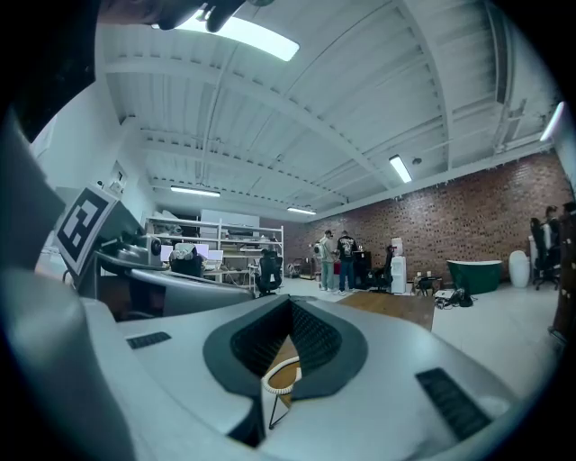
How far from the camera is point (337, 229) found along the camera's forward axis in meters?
4.73

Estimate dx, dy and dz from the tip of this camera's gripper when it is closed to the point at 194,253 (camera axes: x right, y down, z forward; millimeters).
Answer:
(-1399, 322, 1641)

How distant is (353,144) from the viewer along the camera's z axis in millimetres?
2075

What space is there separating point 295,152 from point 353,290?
352.7cm

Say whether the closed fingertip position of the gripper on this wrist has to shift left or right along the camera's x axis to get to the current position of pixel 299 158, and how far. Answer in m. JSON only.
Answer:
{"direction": "right", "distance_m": 0.191}

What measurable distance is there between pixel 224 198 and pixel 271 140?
8.421ft

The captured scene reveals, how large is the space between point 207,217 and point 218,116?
4.59 m

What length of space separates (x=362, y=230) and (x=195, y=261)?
425.8 cm

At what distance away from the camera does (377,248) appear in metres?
3.44

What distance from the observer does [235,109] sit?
1.39m

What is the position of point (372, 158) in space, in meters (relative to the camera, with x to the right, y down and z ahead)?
(1.715, -1.445, 2.392)

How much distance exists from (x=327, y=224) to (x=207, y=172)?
4.29 m

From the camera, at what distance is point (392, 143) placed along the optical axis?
187.5cm

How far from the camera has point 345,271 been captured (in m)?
3.25

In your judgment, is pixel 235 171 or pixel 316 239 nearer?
pixel 235 171

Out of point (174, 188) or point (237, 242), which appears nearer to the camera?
point (174, 188)

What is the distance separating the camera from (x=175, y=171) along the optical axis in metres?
2.53

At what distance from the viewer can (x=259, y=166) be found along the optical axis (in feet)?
8.84

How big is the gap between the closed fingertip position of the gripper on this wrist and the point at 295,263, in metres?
6.16

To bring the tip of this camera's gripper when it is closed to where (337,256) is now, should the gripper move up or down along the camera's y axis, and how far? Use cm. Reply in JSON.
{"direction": "down", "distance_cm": 76.3}

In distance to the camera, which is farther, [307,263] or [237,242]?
[307,263]

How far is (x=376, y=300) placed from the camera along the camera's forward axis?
0.78m

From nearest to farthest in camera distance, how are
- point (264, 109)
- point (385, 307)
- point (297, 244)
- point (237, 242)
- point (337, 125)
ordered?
point (385, 307) → point (264, 109) → point (337, 125) → point (237, 242) → point (297, 244)

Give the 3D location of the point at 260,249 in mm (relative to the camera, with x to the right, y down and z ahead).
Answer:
(-873, 647, 3944)

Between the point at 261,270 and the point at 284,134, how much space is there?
263.3 centimetres

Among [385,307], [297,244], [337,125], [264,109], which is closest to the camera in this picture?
[385,307]

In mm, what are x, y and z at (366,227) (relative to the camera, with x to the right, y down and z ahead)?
(2342, -24, 3806)
